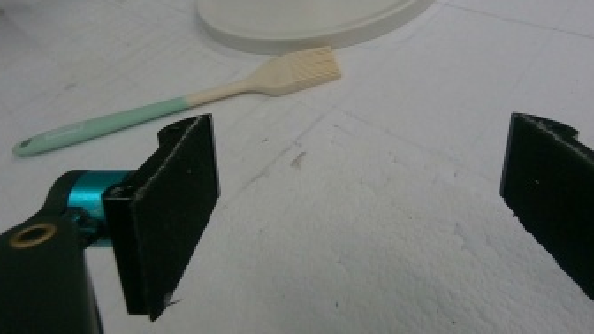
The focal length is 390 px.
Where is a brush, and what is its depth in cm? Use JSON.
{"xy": [184, 103], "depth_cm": 23.6}
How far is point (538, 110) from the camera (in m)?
0.188
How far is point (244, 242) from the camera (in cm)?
16.3
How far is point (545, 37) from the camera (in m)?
0.228
